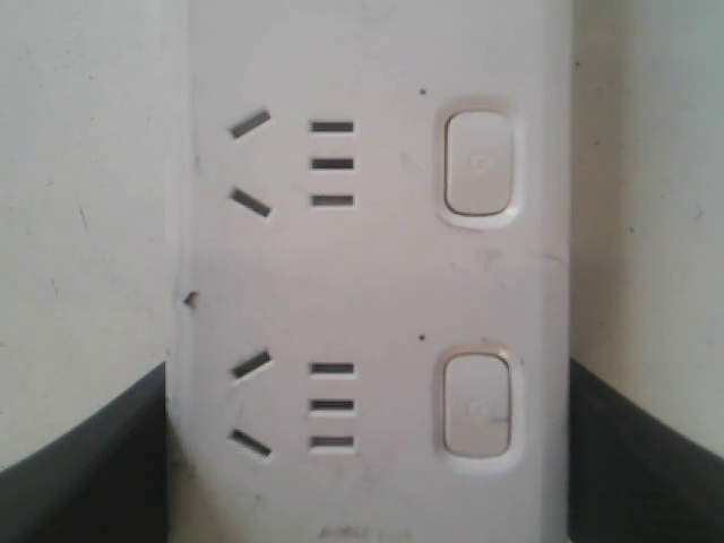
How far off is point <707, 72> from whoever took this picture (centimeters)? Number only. 11.1
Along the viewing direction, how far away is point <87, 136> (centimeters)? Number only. 14.2
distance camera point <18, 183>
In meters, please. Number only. 0.147
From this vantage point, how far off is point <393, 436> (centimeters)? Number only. 9.2
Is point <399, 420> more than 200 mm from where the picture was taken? No
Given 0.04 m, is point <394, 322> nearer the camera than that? No
